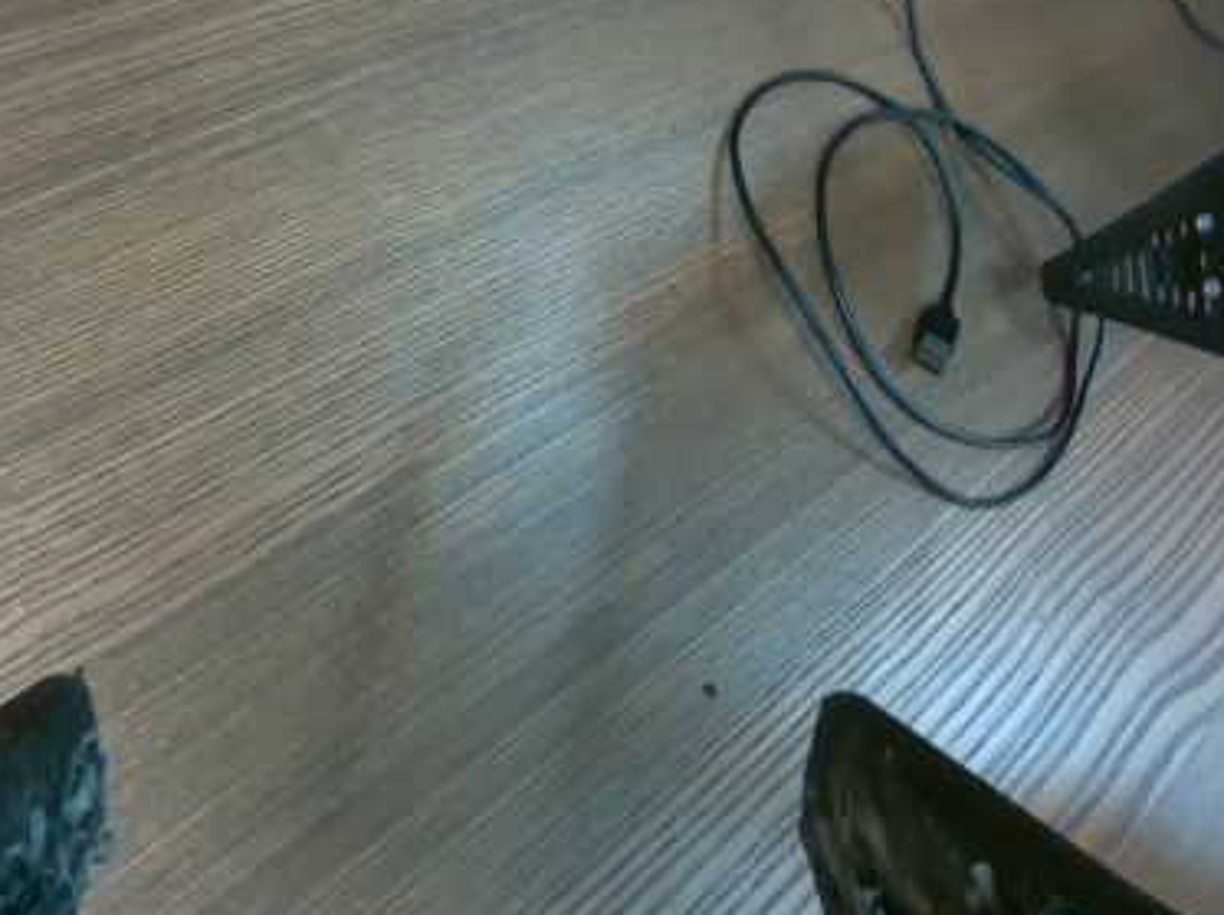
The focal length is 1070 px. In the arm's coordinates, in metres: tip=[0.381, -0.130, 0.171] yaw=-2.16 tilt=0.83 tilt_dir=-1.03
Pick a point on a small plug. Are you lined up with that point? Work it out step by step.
Small plug: pixel (936, 336)
Where the gripper would land if lowered vertically: (135, 686)
Error right in the image ≈ 0.292 m
Error up in the image ≈ 0.130 m
Image right, in the arm's axes = (cos(yaw), sin(yaw)) = (cos(-2.16), sin(-2.16)) = (-0.556, -0.831)
Image up, in the arm's axes = (-sin(yaw), cos(yaw)) = (0.831, -0.556)
Move = error right · image right + error up · image up = 0.292 · (-0.556, -0.831) + 0.130 · (0.831, -0.556) = (-0.054, -0.315) m
Target = tip + move = (0.381, -0.130) + (-0.054, -0.315) = (0.327, -0.445) m
Length of the move = √((-0.054)² + (-0.315)²) = 0.320 m
Lined up (within 0.02 m)? 0.320 ≥ 0.02, so no
